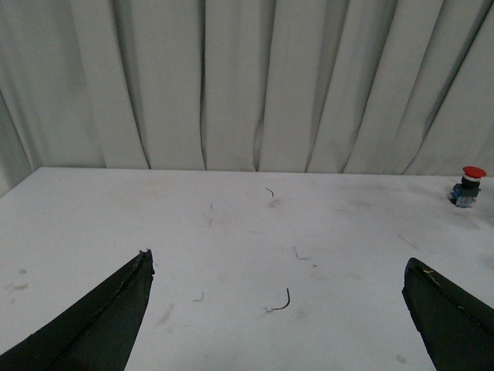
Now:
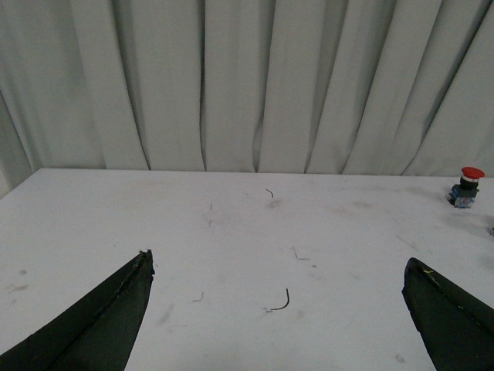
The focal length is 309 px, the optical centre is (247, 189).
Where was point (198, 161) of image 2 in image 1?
[199, 160]
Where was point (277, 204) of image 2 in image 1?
[278, 203]
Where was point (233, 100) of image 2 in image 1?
[233, 99]
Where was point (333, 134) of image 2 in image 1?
[334, 134]
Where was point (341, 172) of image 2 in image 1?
[342, 172]
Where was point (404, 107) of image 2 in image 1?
[406, 106]
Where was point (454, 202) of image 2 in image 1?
[455, 202]
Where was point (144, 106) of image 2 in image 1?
[144, 105]
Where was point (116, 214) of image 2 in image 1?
[116, 213]
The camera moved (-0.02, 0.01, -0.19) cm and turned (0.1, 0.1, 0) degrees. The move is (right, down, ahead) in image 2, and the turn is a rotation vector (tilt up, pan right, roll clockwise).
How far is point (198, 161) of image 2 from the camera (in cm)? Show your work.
Same point in image 1: (199, 160)
Lens distortion: small
Without the rotation = (199, 160) rotated by (-0.1, -0.1, 0) degrees = (198, 161)
Disparity in x = 198 - 198 = 0 px, too small to triangulate
Depth ≈ 67.6 cm
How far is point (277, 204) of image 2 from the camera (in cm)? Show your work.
Same point in image 1: (278, 203)
Lens distortion: small
Without the rotation = (278, 203) rotated by (-0.1, -0.1, 0) degrees = (277, 204)
Disparity in x = 277 - 277 = 0 px, too small to triangulate
Depth ≈ 59.7 cm
